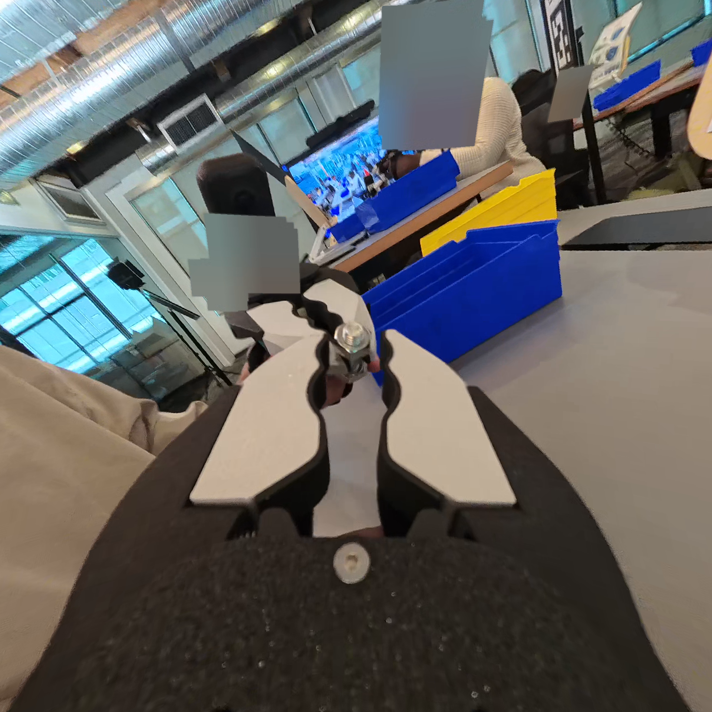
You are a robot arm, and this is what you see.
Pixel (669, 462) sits 0.6 feet from the camera.
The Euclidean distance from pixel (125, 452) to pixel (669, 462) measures 1.5 feet.
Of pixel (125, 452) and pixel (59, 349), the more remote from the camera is pixel (59, 349).
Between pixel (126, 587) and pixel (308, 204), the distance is 4.4 feet.
